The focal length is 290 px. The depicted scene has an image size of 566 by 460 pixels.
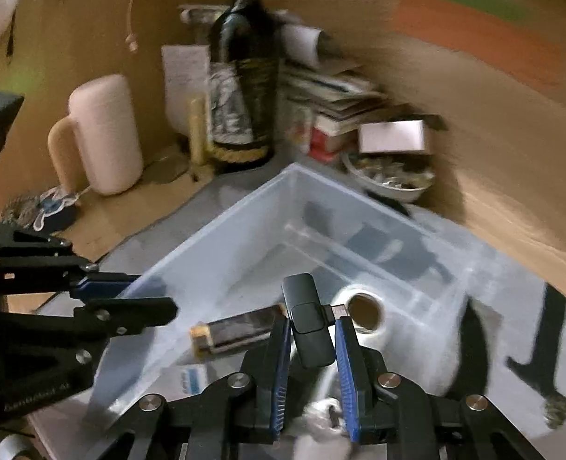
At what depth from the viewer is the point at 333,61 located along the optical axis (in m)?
0.323

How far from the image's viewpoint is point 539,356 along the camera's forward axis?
174mm

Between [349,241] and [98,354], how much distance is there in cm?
20.0

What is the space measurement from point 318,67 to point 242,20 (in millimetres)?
99

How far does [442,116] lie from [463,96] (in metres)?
0.040

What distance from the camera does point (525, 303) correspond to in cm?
21.8

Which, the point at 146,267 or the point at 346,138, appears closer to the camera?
the point at 146,267

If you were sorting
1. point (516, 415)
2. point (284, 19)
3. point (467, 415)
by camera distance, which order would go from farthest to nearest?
point (284, 19) > point (516, 415) > point (467, 415)

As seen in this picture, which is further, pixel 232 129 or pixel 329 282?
pixel 232 129

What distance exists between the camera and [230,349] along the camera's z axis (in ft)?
0.612

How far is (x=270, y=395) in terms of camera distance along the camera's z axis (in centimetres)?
7.2

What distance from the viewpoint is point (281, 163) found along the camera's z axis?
1.064 ft

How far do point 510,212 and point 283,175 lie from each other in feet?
0.938

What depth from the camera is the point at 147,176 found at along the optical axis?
1.237ft

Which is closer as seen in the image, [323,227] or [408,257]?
[408,257]

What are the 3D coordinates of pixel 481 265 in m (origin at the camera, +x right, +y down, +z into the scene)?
(0.214, 0.035, 0.256)

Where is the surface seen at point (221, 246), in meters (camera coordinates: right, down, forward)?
(-0.043, 0.011, 0.197)

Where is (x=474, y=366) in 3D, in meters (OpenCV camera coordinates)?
(0.157, 0.110, 0.179)

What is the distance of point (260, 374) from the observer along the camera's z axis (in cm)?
8.1

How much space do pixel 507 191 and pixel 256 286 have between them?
1.019 feet

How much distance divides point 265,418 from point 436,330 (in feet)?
0.648

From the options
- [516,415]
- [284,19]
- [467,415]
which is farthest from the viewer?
[284,19]

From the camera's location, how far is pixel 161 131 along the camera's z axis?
40.9cm
